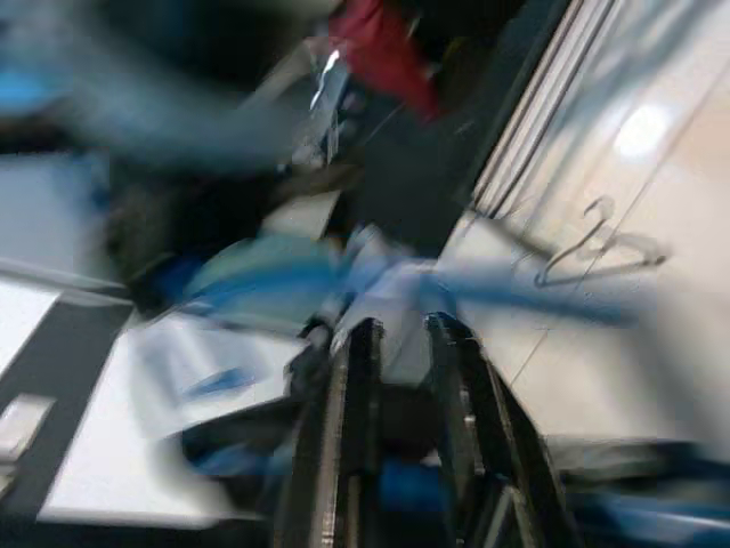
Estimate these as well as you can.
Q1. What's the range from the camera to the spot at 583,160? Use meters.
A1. approximately 1.11 m

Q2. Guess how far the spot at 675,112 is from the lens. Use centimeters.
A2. approximately 94 cm

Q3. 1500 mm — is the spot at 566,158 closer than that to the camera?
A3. yes

